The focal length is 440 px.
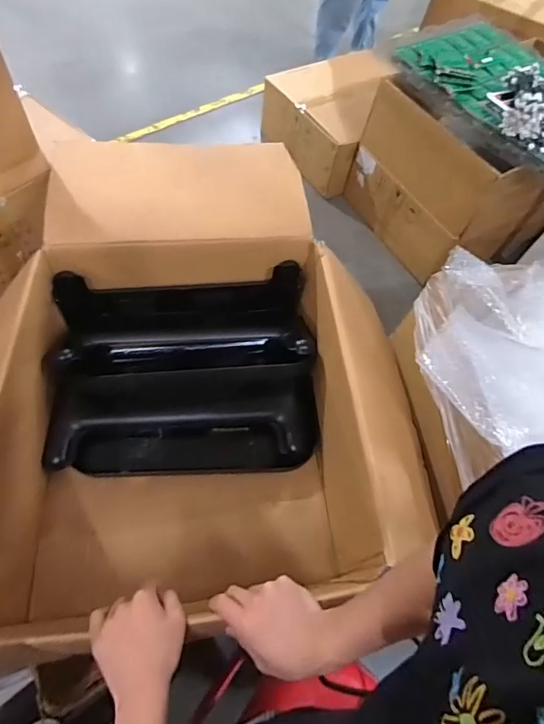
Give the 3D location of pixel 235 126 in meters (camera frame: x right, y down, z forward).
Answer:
(-0.164, -1.043, 1.768)

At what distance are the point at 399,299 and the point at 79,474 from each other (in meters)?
0.980

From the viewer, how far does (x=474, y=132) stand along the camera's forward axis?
3.523ft

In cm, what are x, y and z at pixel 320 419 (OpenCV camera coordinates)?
(9.3, 10.3, 91.6)

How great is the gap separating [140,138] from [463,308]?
1439mm

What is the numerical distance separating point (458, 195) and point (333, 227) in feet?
1.180

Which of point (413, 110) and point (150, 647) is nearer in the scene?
point (150, 647)

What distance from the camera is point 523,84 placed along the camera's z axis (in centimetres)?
105.9

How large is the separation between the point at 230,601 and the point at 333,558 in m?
0.330

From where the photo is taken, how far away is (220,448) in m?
0.938

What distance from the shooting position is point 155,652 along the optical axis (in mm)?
509

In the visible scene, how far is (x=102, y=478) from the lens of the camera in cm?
85.8

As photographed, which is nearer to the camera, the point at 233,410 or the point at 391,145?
the point at 233,410

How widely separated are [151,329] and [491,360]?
65.2 centimetres

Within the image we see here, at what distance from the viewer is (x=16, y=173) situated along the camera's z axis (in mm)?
799

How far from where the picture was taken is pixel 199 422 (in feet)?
3.041

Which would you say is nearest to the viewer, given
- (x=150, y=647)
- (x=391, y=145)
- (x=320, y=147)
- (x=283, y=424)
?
(x=150, y=647)

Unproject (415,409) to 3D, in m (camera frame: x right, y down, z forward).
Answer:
(0.286, 0.083, 0.936)

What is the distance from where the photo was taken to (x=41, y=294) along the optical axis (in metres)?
0.767

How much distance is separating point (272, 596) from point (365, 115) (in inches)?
53.56

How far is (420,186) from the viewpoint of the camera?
123.8cm

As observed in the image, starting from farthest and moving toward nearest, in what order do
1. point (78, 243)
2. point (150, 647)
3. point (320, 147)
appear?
point (320, 147), point (78, 243), point (150, 647)

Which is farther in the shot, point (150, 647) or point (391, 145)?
point (391, 145)
